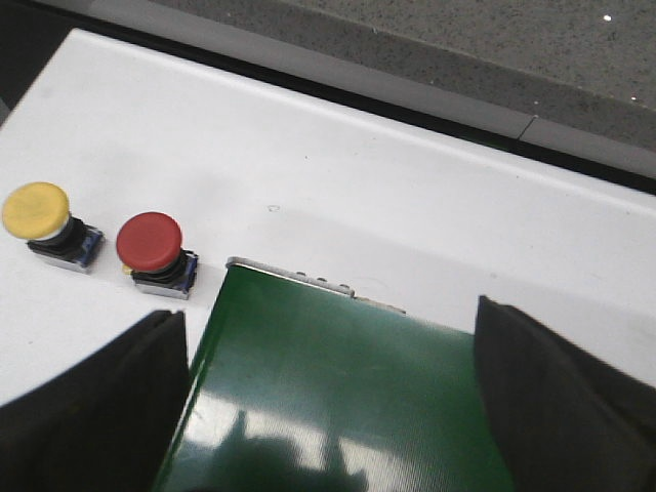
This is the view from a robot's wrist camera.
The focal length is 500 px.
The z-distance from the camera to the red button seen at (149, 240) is 11.9 in.
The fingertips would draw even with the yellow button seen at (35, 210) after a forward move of 7.6 in.
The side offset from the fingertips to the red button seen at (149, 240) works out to 4.1 in to the left.
